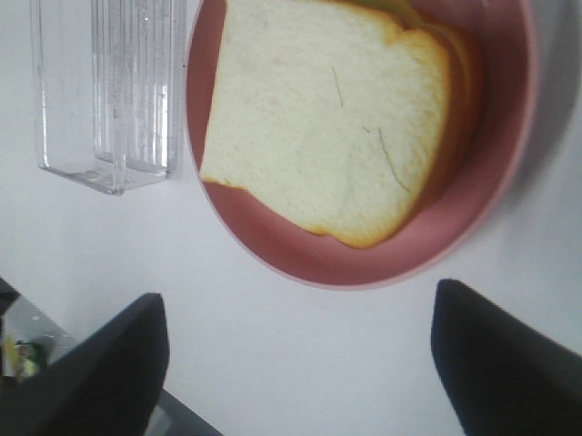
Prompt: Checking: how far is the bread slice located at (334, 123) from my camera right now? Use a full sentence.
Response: The distance between the lens and the bread slice located at (334, 123) is 19.6 cm.

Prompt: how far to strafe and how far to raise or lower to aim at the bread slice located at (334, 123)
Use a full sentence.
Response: The horizontal and vertical correction to target the bread slice located at (334, 123) is 2.0 cm to the right and 3.4 cm up.

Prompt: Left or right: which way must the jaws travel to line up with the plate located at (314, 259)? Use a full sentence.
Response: The side of the gripper that the plate is on is the right.

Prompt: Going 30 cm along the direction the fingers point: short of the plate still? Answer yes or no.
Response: no

